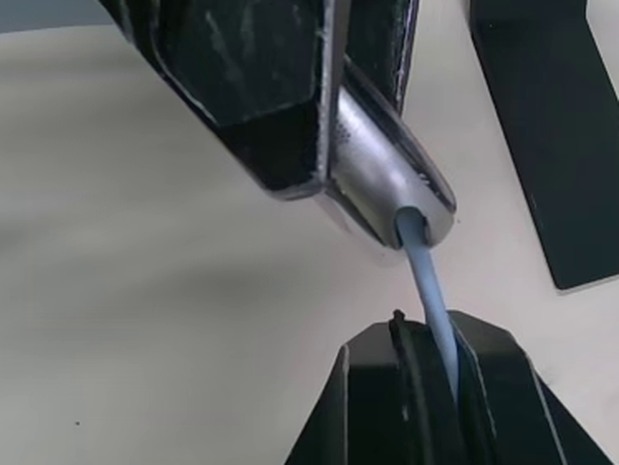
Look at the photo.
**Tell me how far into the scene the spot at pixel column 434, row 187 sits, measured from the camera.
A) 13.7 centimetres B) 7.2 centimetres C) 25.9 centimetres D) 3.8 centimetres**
B) 7.2 centimetres

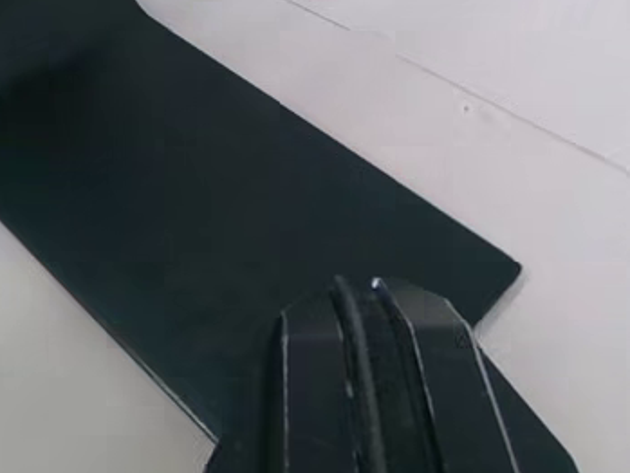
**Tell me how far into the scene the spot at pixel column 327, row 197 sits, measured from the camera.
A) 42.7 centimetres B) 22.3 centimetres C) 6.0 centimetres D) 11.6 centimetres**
D) 11.6 centimetres

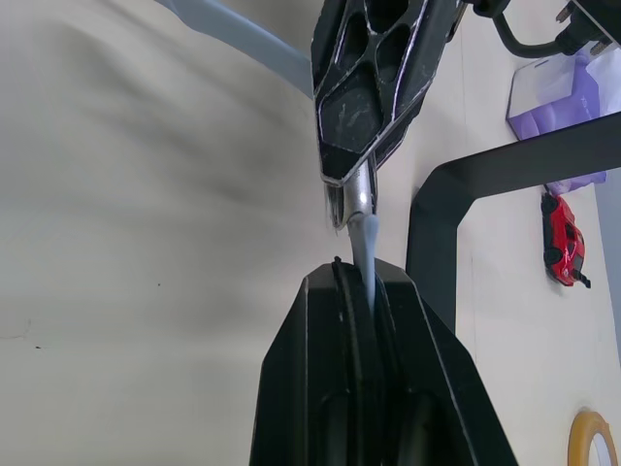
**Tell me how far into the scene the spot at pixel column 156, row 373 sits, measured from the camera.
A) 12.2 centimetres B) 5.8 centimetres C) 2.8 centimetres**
A) 12.2 centimetres

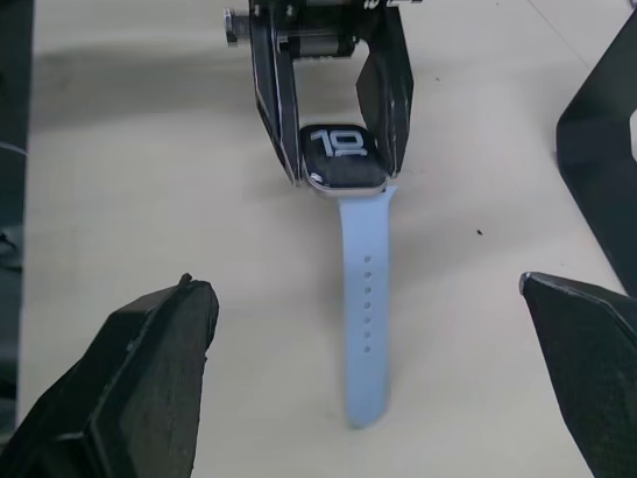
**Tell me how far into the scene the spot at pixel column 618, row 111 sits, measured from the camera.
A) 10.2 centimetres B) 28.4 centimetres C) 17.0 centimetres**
B) 28.4 centimetres

